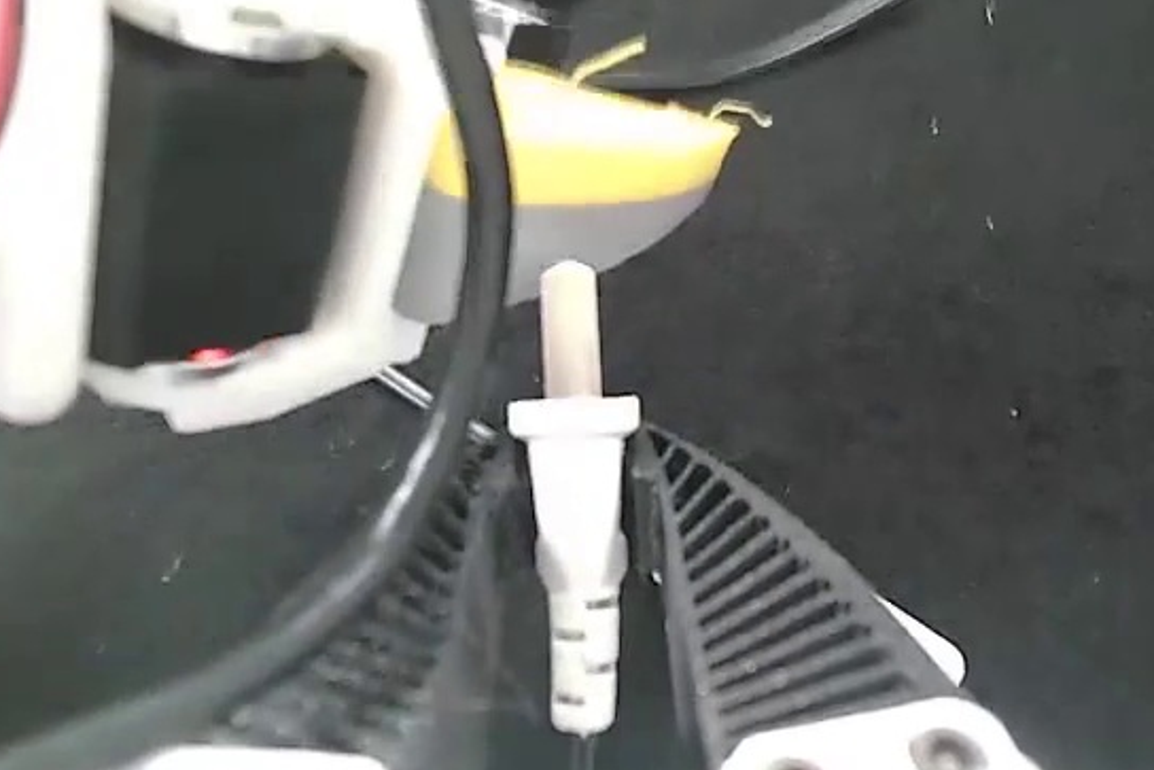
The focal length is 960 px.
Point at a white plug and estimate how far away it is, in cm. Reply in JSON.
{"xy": [575, 431], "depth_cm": 11.6}
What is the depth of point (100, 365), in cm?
8.9
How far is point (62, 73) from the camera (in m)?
0.073
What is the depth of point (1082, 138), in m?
0.239
